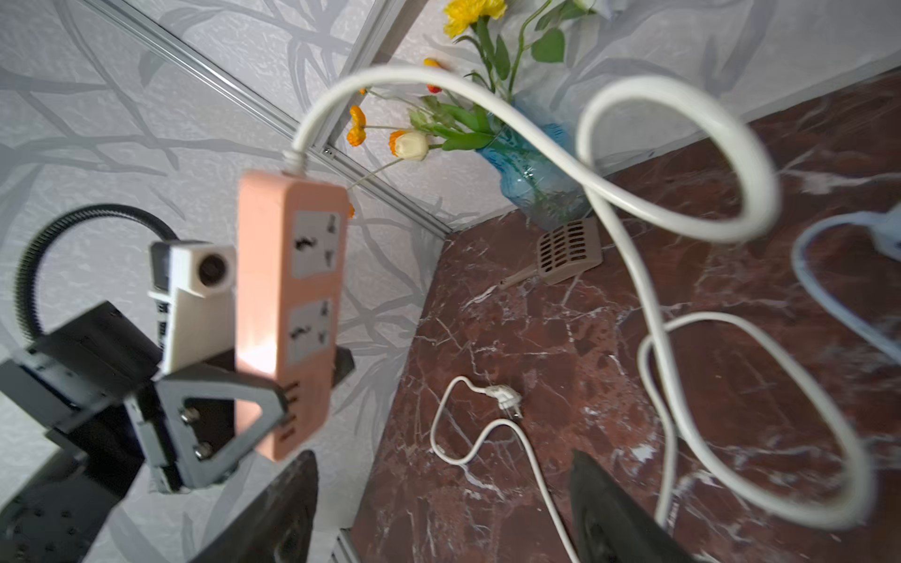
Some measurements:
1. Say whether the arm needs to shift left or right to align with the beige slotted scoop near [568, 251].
Right
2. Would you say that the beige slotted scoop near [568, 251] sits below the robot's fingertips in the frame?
No
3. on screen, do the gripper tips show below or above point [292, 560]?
Above
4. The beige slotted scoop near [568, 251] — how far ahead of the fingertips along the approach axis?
15.3 in
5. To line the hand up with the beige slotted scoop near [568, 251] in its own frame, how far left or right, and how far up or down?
Right 7.5 in, down 3.4 in
